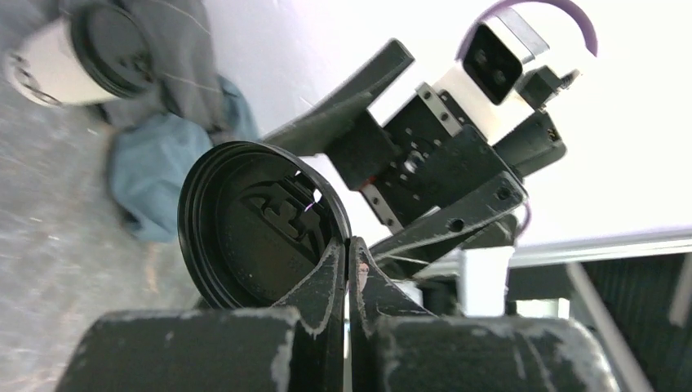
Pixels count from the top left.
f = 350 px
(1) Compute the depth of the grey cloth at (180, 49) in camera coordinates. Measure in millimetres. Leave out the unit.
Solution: 491
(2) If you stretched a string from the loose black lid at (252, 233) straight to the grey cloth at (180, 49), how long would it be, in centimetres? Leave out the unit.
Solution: 43.6
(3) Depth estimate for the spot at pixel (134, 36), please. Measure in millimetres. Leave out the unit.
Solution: 354
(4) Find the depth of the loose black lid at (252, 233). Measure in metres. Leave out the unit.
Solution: 0.170
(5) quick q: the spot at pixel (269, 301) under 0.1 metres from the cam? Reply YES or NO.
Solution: NO
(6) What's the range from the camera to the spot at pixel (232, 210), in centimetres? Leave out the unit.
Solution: 17.3
